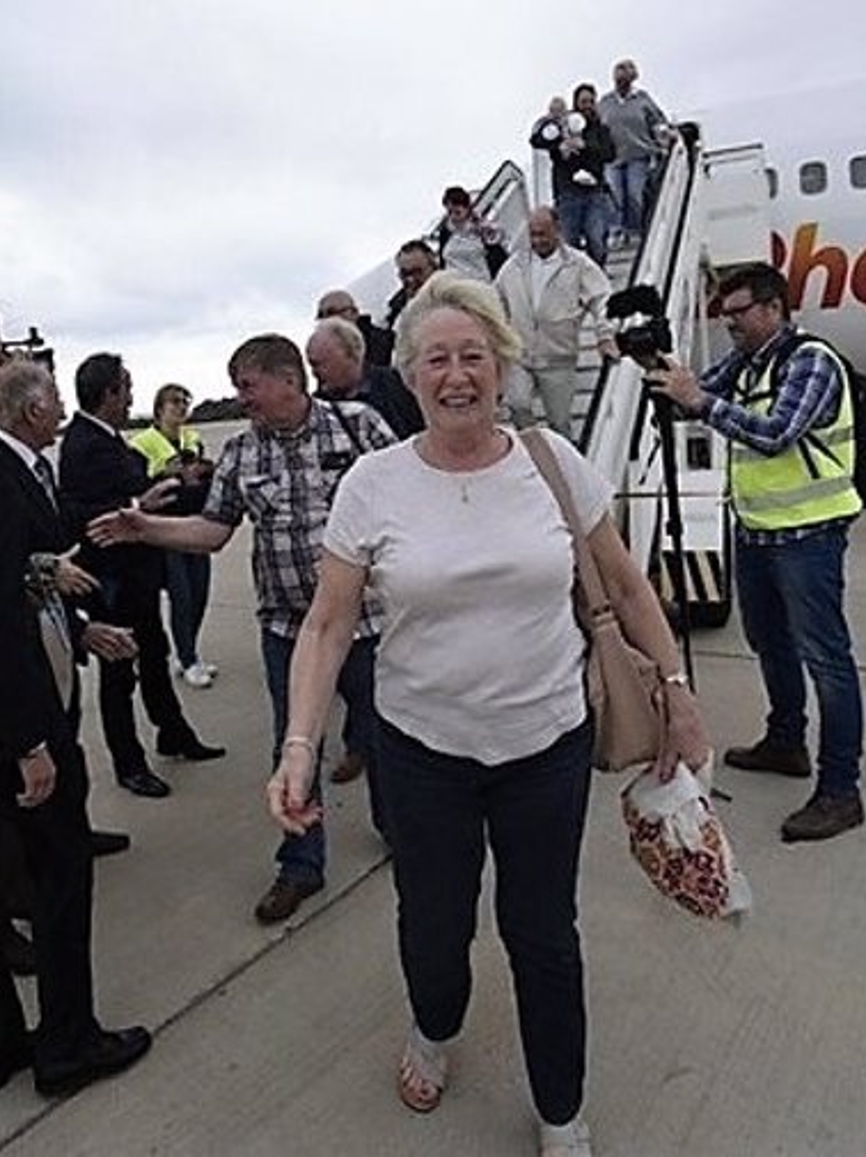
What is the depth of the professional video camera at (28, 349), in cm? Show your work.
Opposite edges: (2, 350), (54, 350)
True span ≈ 20.4 cm
Span in pixels = 54 - 2 = 52 px
Focal length ≈ 1010 px
Distance = focal length · true span / span in pixels = 1010 · 20.4 / 52 = 396.2 cm
